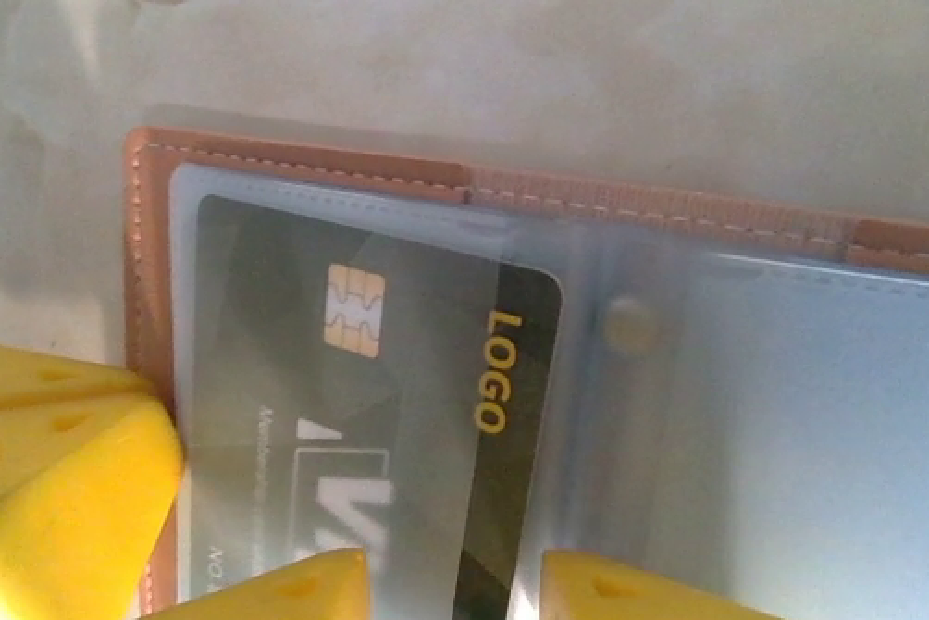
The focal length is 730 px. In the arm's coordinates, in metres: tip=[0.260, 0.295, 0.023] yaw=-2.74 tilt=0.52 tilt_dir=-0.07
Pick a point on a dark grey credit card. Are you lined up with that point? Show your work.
Dark grey credit card: at (371, 367)
Going straight down, the gripper lands at: (464, 577)
Error right in the image ≈ -0.014 m
Error up in the image ≈ 0.026 m
Image right, in the arm's axes = (cos(yaw), sin(yaw)) = (cos(-2.74), sin(-2.74)) = (-0.920, -0.391)
Image up, in the arm's axes = (-sin(yaw), cos(yaw)) = (0.391, -0.920)
Move = error right × image right + error up × image up = -0.014 × (-0.920, -0.391) + 0.026 × (0.391, -0.920) = (0.023, -0.018) m
New position = tip + move = (0.260, 0.295) + (0.023, -0.018) = (0.283, 0.277) m
Distance to move = √(0.023² + (-0.018)²) = 0.029 m
Lined up (within 0.02 m)? 0.029 ≥ 0.02, so no
